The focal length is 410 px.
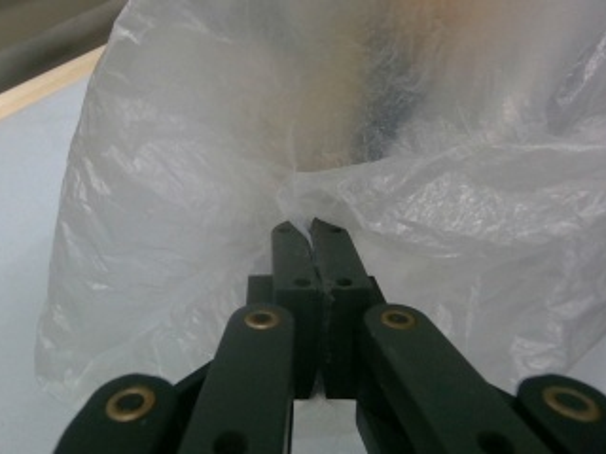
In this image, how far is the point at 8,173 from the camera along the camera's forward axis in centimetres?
25.8

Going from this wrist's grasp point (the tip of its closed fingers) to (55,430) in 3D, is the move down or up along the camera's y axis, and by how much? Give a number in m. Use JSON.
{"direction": "down", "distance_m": 0.079}

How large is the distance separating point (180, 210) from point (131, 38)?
60mm

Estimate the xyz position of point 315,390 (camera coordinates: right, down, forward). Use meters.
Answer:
(0.002, 0.033, 0.082)

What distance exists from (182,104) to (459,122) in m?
0.10

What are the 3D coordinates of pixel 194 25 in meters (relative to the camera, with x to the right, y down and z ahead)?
(-0.036, -0.067, 0.133)

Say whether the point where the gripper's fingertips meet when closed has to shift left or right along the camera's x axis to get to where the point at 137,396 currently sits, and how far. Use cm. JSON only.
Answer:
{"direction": "left", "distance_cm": 2.3}

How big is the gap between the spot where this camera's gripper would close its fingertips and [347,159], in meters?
0.05

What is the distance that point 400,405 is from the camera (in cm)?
5.8

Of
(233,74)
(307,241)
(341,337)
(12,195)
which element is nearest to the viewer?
(341,337)

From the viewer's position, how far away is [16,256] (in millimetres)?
217

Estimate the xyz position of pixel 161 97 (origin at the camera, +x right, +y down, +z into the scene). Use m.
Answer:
(-0.048, -0.044, 0.136)

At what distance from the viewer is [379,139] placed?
146mm

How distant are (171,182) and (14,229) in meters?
0.15

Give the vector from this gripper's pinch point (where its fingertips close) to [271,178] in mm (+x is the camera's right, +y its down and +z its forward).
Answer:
(-10, -24, 25)

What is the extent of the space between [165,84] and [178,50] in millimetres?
12

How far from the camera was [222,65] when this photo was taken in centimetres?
13.8

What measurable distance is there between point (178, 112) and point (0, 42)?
58.10 inches

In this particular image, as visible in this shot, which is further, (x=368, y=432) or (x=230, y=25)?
(x=230, y=25)

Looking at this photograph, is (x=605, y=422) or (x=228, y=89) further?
(x=228, y=89)

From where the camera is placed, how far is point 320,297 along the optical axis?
0.08 metres

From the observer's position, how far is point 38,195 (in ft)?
0.81

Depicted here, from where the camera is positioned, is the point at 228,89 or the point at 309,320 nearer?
the point at 309,320

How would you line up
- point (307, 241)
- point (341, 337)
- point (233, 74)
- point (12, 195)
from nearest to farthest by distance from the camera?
point (341, 337) < point (307, 241) < point (233, 74) < point (12, 195)

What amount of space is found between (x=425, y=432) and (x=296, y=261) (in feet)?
0.16

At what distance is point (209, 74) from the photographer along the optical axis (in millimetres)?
138

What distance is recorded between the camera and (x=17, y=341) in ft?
0.62
